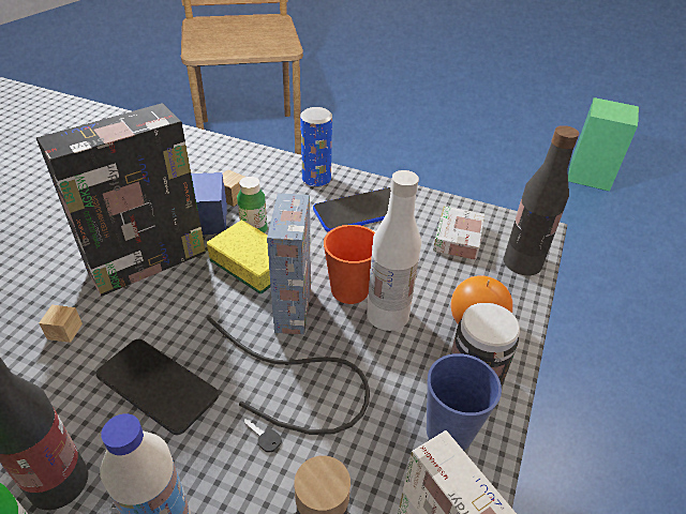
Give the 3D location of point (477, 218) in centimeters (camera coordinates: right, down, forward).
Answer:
(21.9, -6.2, 91.3)

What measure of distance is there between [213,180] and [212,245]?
0.424 feet

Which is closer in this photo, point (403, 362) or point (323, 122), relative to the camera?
point (403, 362)

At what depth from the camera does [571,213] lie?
2.145m

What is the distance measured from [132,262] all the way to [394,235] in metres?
0.385

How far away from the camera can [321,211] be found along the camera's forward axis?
94.5cm

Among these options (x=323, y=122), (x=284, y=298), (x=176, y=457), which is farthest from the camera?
(x=323, y=122)

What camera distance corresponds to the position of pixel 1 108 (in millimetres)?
1184

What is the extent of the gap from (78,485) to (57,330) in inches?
8.65

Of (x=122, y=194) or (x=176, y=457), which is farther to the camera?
(x=122, y=194)

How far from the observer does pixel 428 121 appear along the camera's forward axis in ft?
8.649

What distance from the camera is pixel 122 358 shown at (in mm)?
711

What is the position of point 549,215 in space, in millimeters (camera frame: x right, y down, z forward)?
(286, -57, 779)

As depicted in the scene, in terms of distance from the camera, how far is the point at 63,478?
55.8 centimetres

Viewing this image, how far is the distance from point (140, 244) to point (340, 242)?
28.0 centimetres

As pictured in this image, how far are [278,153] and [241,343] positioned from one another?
1.530 ft

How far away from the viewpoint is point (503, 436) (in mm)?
656

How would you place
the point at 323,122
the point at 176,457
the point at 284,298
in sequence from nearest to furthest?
1. the point at 176,457
2. the point at 284,298
3. the point at 323,122

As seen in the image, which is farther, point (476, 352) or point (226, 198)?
point (226, 198)

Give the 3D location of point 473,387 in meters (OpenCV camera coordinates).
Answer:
(0.147, 0.147, 0.636)

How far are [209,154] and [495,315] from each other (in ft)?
2.177

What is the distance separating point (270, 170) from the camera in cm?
104.5

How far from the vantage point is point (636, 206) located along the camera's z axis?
86.34 inches
